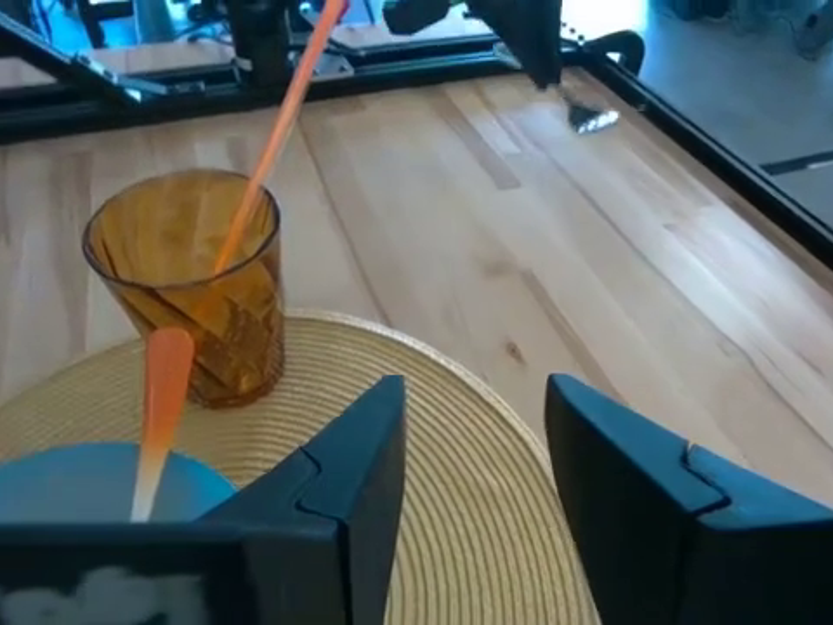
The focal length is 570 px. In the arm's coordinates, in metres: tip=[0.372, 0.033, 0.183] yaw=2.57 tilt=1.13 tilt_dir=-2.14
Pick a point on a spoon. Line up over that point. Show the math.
Spoon: at (169, 349)
Where the gripper would land: below the picture
Gap right in the picture ≈ -0.115 m
Gap up in the picture ≈ 0.082 m
Picture right, in the arm's axes = (cos(yaw), sin(yaw)) = (cos(2.57), sin(2.57)) = (-0.841, 0.541)
Picture up, in the arm's axes = (-sin(yaw), cos(yaw)) = (-0.541, -0.841)
Move = gap right × picture right + gap up × picture up = -0.115 × (-0.841, 0.541) + 0.082 × (-0.541, -0.841) = (0.052, -0.131) m
New position = tip + move = (0.372, 0.033) + (0.052, -0.131) = (0.424, -0.098) m
Distance to move = √(0.052² + (-0.131)²) = 0.141 m
Lined up already (within 0.02 m)? 0.141 ≥ 0.02, so no
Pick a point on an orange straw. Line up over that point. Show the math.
Orange straw: at (254, 198)
Where the gripper would land: below the picture
Gap right in the picture ≈ -0.101 m
Gap up in the picture ≈ 0.176 m
Picture right, in the arm's axes = (cos(yaw), sin(yaw)) = (cos(2.57), sin(2.57)) = (-0.841, 0.541)
Picture up, in the arm's axes = (-sin(yaw), cos(yaw)) = (-0.541, -0.841)
Move = gap right × picture right + gap up × picture up = -0.101 × (-0.841, 0.541) + 0.176 × (-0.541, -0.841) = (-0.010, -0.203) m
New position = tip + move = (0.372, 0.033) + (-0.010, -0.203) = (0.362, -0.170) m
Distance to move = √((-0.010)² + (-0.203)²) = 0.203 m
Lined up already (within 0.02 m)? 0.203 ≥ 0.02, so no
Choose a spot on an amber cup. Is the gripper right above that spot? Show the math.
Amber cup: at (153, 236)
Where the gripper would land: below the picture
Gap right in the picture ≈ -0.156 m
Gap up in the picture ≈ 0.168 m
Picture right, in the arm's axes = (cos(yaw), sin(yaw)) = (cos(2.57), sin(2.57)) = (-0.841, 0.541)
Picture up, in the arm's axes = (-sin(yaw), cos(yaw)) = (-0.541, -0.841)
Move = gap right × picture right + gap up × picture up = -0.156 × (-0.841, 0.541) + 0.168 × (-0.541, -0.841) = (0.040, -0.226) m
New position = tip + move = (0.372, 0.033) + (0.040, -0.226) = (0.412, -0.193) m
Distance to move = √(0.040² + (-0.226)²) = 0.230 m
Lined up (within 0.02 m)? 0.230 ≥ 0.02, so no
